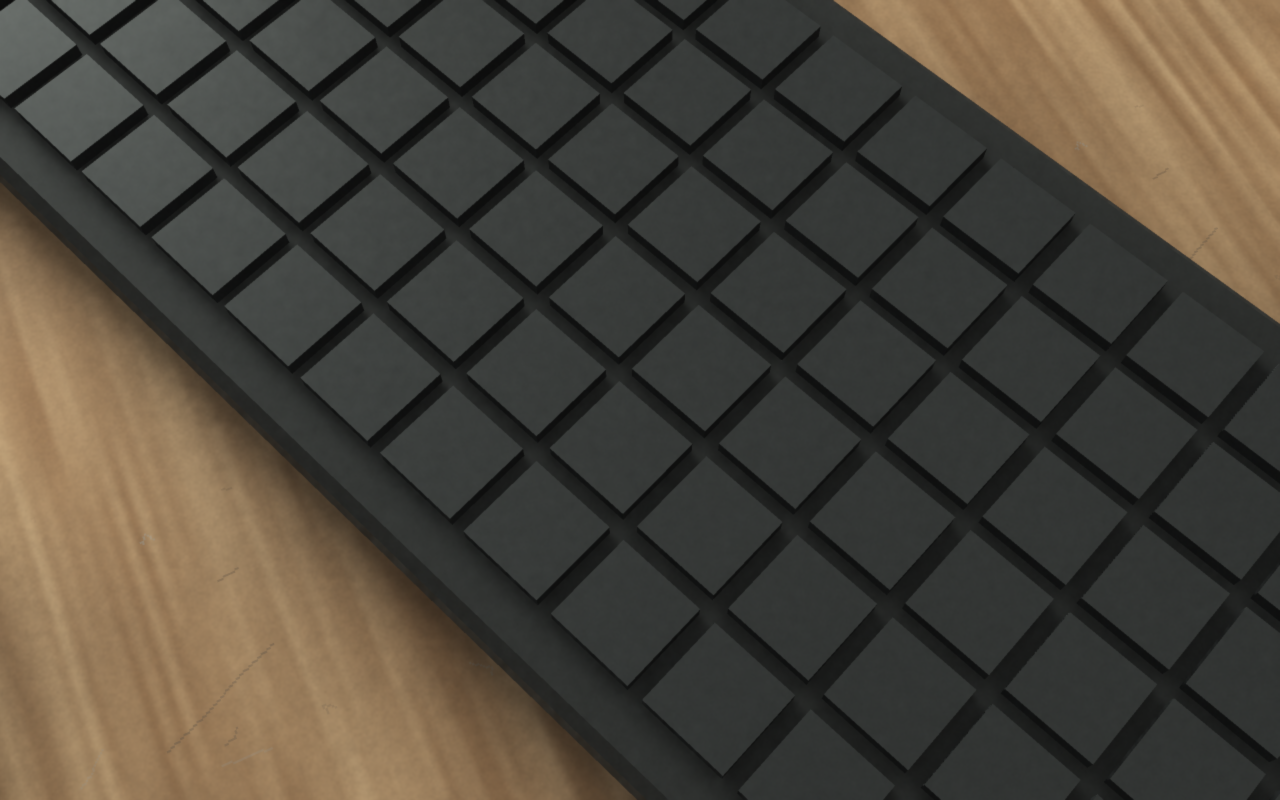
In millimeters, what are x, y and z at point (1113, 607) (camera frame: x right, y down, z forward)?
(72, 31, 217)

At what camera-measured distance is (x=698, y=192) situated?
0.807 ft

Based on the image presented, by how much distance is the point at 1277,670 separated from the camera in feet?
0.699

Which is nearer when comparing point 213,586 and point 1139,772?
point 1139,772

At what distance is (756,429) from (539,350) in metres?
0.038

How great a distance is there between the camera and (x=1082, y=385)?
0.770 feet

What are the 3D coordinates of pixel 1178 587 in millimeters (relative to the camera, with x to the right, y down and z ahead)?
(82, 29, 218)

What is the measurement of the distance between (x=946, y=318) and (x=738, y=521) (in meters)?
0.050

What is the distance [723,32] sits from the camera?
0.259 metres

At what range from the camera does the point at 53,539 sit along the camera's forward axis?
0.239 meters

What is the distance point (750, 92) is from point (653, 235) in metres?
0.034

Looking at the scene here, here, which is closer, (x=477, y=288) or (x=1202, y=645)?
(x=1202, y=645)

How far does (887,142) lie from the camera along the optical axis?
25.0 centimetres

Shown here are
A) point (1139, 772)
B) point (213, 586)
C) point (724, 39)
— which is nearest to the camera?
point (1139, 772)

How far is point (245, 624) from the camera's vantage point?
233 mm

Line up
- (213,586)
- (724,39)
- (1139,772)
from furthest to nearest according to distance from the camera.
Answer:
(724,39), (213,586), (1139,772)

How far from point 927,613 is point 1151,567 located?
0.117 ft

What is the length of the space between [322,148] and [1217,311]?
6.10 inches

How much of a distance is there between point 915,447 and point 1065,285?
0.040 metres

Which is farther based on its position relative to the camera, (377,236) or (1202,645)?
(377,236)

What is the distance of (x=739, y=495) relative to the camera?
22.4 centimetres

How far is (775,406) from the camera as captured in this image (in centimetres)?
23.0

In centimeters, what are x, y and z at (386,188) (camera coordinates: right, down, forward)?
(-4.4, -3.6, 24.6)
